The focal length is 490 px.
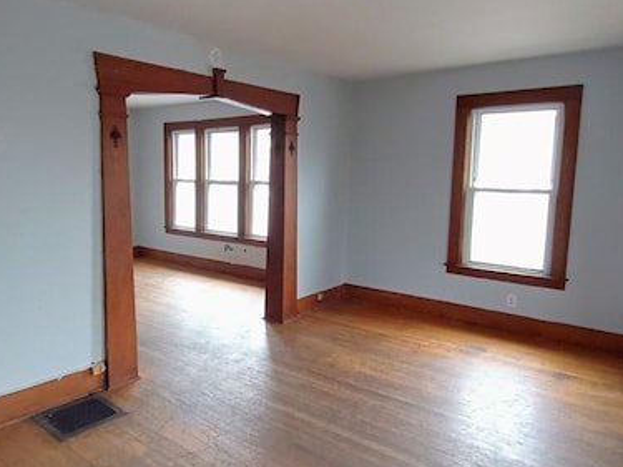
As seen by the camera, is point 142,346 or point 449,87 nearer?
point 142,346

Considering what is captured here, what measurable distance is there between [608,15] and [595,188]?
150cm

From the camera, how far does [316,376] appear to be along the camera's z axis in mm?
3430

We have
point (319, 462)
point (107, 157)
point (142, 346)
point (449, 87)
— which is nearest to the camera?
point (319, 462)

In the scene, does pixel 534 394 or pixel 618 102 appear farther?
pixel 618 102

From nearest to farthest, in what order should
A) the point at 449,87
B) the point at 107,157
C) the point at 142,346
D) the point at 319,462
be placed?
1. the point at 319,462
2. the point at 107,157
3. the point at 142,346
4. the point at 449,87

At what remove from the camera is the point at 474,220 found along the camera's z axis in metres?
4.77

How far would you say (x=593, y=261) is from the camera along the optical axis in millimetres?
4169

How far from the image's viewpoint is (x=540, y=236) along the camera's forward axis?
4452 millimetres

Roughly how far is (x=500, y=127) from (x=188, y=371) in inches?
136

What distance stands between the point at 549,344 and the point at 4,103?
4.34 m

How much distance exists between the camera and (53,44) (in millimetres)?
2624

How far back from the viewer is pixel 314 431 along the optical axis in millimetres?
2712

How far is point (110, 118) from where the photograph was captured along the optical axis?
2903 mm

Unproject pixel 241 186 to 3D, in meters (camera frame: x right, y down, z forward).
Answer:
(-0.98, -0.64, 6.63)

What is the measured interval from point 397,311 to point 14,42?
402 centimetres

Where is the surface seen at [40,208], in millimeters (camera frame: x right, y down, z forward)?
(-1552, -143, 2655)

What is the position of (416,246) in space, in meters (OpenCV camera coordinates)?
(1.04, 0.13, 5.01)

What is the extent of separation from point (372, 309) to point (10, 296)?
11.3 feet

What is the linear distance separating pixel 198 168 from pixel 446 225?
12.5 feet

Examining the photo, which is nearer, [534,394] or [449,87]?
[534,394]

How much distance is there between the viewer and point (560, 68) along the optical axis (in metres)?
4.16

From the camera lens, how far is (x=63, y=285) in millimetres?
2815
